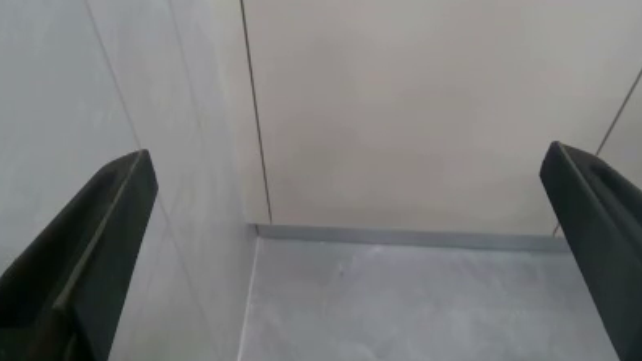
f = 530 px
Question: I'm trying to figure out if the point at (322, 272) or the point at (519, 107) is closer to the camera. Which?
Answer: the point at (519, 107)

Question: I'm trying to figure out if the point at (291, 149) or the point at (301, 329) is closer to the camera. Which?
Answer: the point at (291, 149)

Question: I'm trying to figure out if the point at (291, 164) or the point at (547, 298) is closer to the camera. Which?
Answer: the point at (291, 164)

